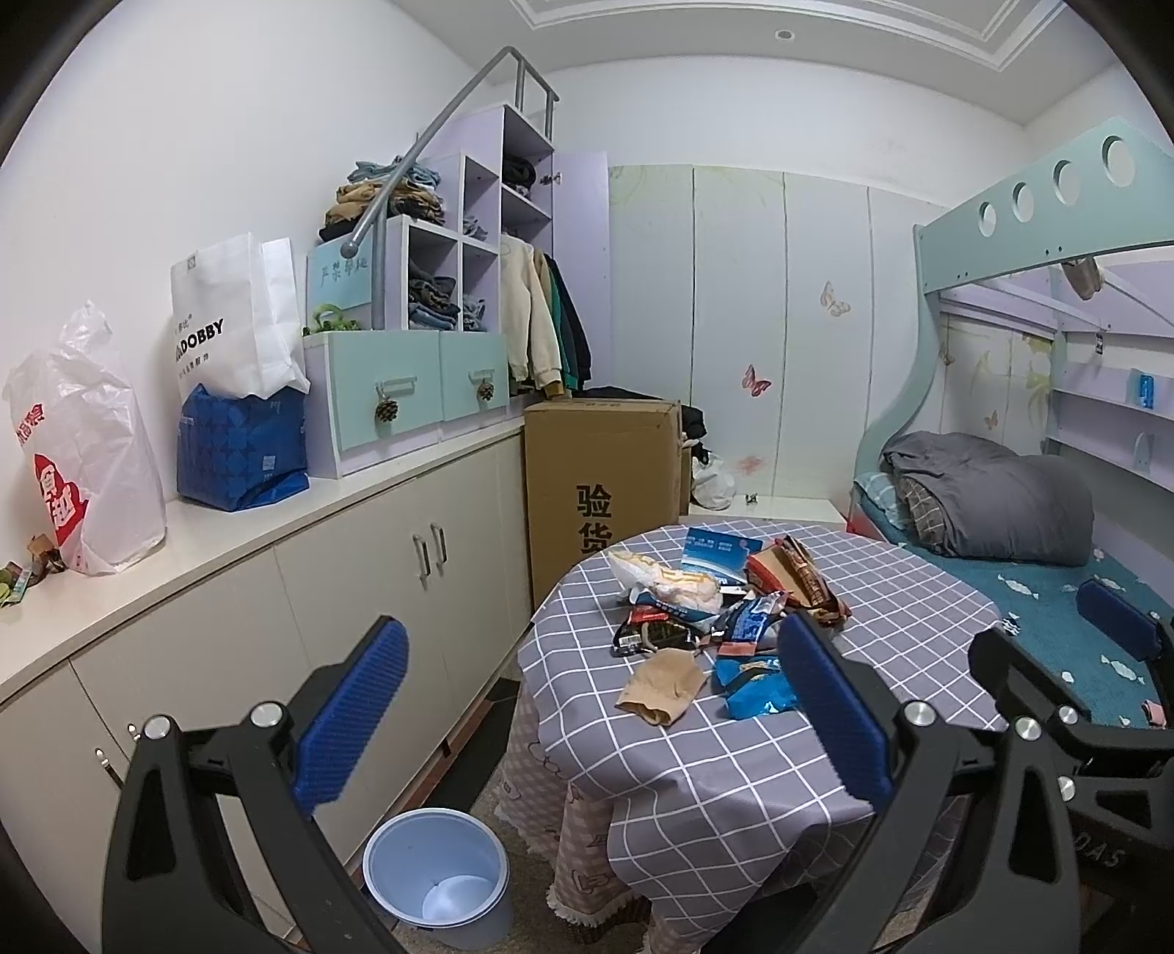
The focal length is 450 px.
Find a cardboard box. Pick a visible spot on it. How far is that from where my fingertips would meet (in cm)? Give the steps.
Where the fingertips would meet: at (588, 608), depth ≈ 13.1 cm
Cardboard box: at (601, 461), depth ≈ 130.1 cm
Forward = object depth − fingertip depth = 130.1 − 13.1 = 117.0 cm
Right of the fingertips ≈ 3.3 cm
Down from the fingertips ≈ -11.6 cm
Total distance = √(forward² + right² + down²) = √(117.0² + 3.3² + (-11.6)²) = 117.6 cm
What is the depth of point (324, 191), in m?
0.916
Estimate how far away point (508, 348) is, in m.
1.403
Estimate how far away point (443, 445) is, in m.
1.074
